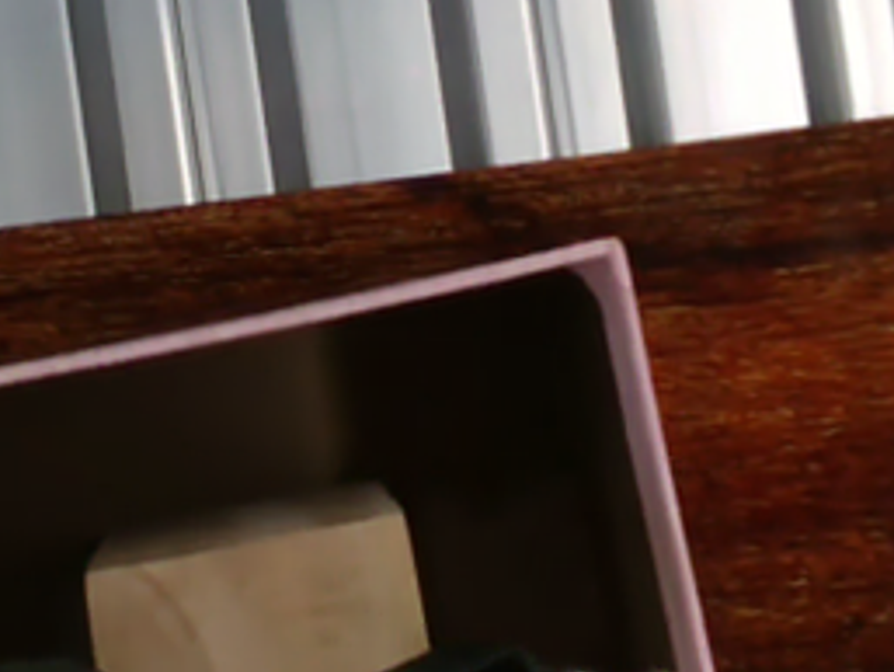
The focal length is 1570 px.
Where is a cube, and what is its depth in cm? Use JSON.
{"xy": [252, 590], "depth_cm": 28.2}
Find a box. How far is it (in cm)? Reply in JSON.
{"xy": [645, 440], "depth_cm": 27.7}
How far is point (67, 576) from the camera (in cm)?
34.2
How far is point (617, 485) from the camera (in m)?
0.311
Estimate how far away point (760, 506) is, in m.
0.348
